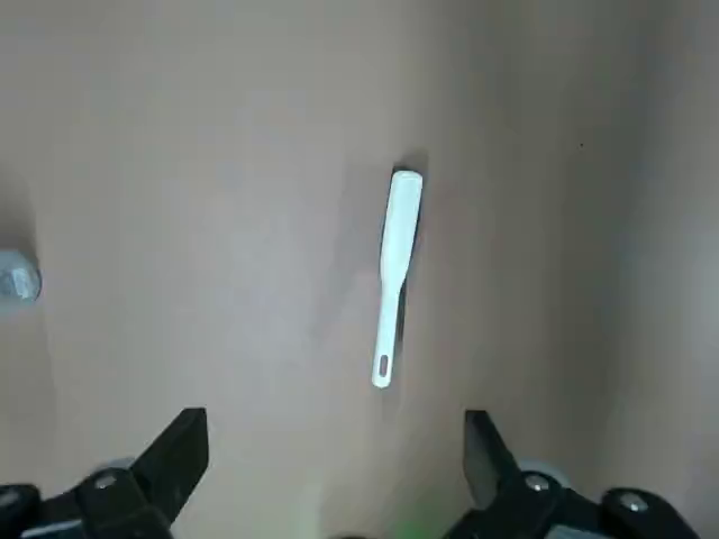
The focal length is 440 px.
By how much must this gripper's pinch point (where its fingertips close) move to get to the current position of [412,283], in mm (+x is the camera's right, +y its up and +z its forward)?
(81, 40, 459)

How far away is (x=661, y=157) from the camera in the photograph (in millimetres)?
580

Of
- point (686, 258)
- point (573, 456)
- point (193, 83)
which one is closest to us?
point (193, 83)

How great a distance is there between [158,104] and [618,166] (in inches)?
24.19

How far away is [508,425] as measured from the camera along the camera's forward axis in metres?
0.66

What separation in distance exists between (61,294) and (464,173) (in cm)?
59.1

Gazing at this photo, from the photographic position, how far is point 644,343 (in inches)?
25.04

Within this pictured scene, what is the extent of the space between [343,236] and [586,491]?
0.56m

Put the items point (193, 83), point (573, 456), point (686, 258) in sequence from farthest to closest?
1. point (573, 456)
2. point (686, 258)
3. point (193, 83)

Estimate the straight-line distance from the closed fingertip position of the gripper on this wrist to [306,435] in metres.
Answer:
0.55

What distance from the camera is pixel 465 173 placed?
0.58 m

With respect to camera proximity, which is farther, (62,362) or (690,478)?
(690,478)

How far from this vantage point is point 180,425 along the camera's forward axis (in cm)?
19.2

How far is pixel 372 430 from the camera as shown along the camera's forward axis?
665 mm

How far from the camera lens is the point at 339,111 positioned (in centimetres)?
56.6

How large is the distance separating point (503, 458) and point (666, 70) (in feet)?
2.14

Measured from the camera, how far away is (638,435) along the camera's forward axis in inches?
26.29

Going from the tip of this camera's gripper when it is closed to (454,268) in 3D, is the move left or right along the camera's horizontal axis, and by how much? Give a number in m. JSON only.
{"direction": "right", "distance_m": 0.138}

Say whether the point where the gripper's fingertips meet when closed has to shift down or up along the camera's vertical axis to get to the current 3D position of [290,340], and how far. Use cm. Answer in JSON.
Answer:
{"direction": "down", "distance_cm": 4.4}

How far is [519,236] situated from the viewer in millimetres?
601

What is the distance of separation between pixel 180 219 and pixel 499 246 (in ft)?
1.45

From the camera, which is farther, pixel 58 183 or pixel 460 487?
pixel 460 487

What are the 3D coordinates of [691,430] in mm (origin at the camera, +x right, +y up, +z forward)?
(509, -239, 667)

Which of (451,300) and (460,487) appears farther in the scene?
(460,487)

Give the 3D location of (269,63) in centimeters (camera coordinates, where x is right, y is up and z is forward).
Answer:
(-11.8, 27.1, 55.3)

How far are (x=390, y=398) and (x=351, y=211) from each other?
283 mm

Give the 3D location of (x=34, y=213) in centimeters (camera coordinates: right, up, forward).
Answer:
(-44.9, 8.5, 59.2)
